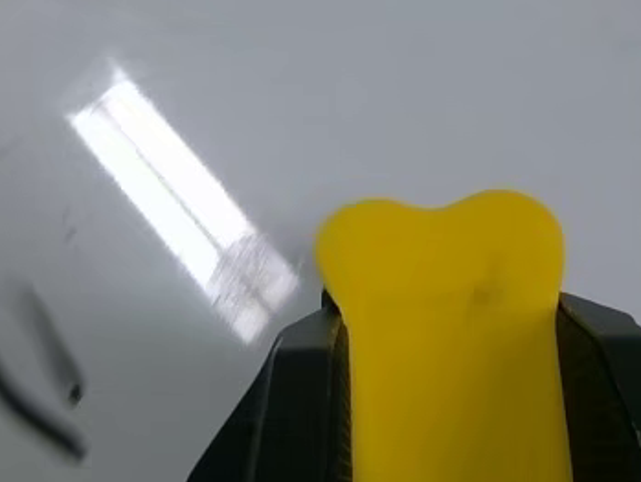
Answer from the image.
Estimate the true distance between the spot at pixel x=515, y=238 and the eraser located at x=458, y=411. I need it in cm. 2.6
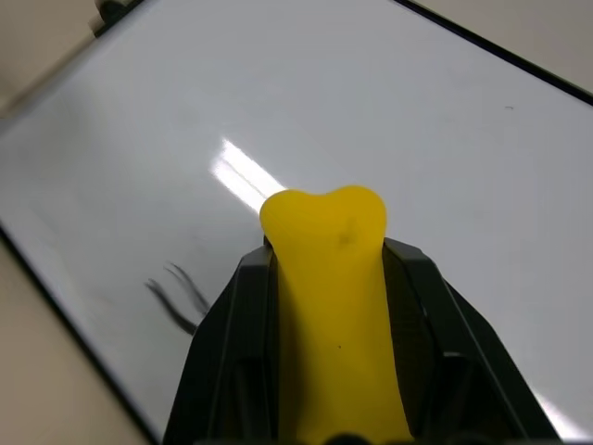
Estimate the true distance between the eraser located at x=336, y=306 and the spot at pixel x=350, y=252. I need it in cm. 1.4
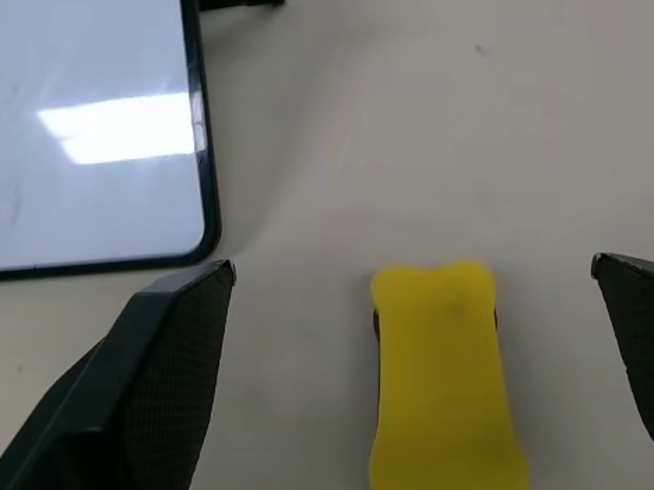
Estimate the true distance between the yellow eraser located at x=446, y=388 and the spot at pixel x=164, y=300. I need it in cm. 9.2
